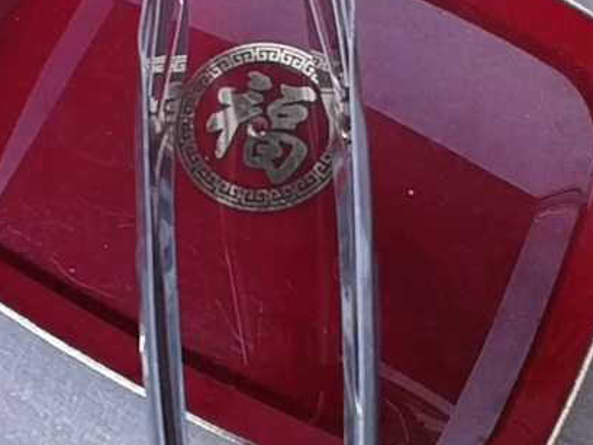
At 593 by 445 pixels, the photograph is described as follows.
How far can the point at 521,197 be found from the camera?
0.148 meters

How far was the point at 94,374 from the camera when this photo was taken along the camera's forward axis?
5.62 inches

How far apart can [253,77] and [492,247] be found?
92mm

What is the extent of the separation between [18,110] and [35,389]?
9.7 cm

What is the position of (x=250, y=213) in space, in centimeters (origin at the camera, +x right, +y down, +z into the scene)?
(-1.4, -0.3, 14.7)

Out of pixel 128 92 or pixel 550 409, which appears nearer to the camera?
pixel 550 409

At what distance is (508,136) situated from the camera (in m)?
0.151

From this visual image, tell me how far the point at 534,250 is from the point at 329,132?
0.076 meters

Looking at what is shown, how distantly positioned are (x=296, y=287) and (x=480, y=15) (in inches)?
4.46

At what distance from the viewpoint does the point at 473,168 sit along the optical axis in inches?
5.88

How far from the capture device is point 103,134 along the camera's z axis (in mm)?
150

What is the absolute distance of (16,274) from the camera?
0.144 meters

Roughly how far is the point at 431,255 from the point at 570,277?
50 mm

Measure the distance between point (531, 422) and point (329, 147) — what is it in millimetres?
106

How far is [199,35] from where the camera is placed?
15.4 cm

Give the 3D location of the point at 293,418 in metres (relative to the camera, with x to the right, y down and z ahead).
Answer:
(0.000, 0.059, 0.140)

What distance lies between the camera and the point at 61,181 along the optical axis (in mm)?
148

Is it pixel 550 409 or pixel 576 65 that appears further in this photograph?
pixel 576 65

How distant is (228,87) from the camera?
152mm

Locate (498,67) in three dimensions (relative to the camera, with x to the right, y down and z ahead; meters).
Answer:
(0.069, -0.053, 0.154)
